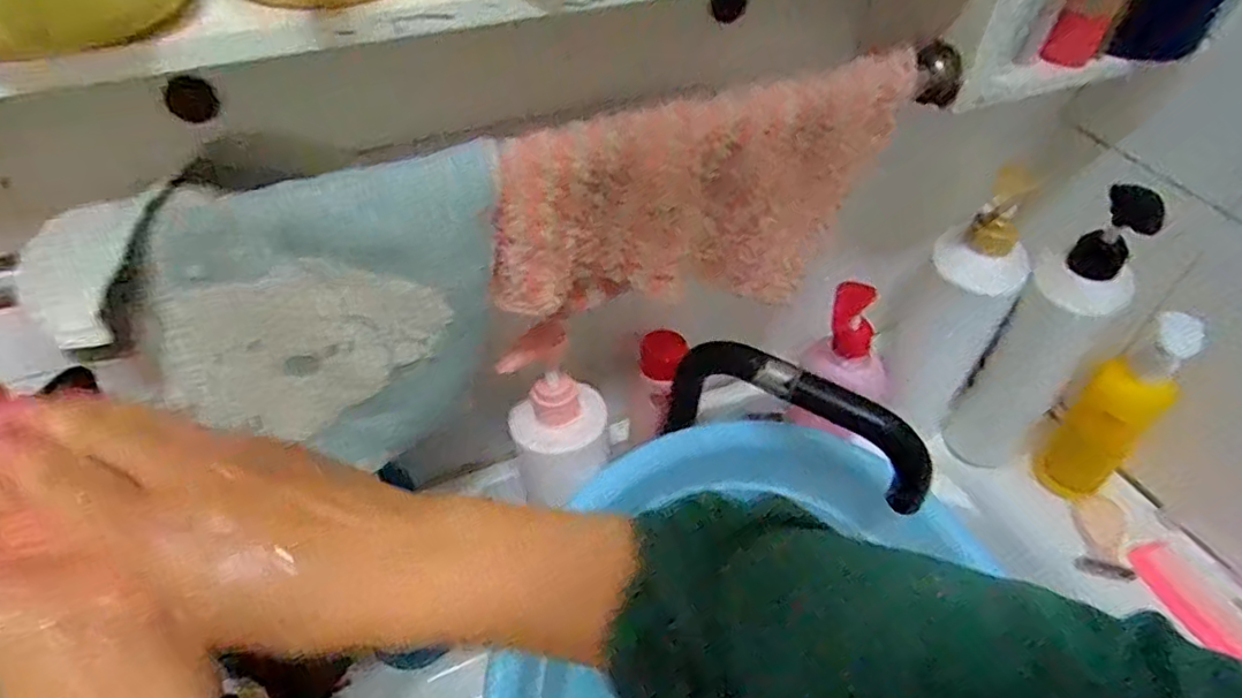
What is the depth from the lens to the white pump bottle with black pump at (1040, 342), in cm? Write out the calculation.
Edges: (1153, 189), (954, 455)
Real size across the view ≈ 28.0 cm
Size in pixels = √((1153 - 954)² + (455 - 189)²) = 332 px
Focal length ≈ 690 px
Distance = focal length · real size / size in pixels = 690 · 28.0 / 332 = 58.2 cm
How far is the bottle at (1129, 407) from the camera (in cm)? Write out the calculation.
Edges: (1195, 316), (1049, 490)
Real size across the view ≈ 18.7 cm
Size in pixels = √((1195 - 1049)² + (490 - 316)²) = 227 px
Distance = focal length · real size / size in pixels = 690 · 18.7 / 227 = 56.8 cm
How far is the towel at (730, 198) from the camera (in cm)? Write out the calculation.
Edges: (497, 187), (915, 92)
Real size across the view ≈ 23.0 cm
Size in pixels = √((915 - 497)² + (187 - 92)²) = 429 px
Distance = focal length · real size / size in pixels = 690 · 23.0 / 429 = 37.0 cm
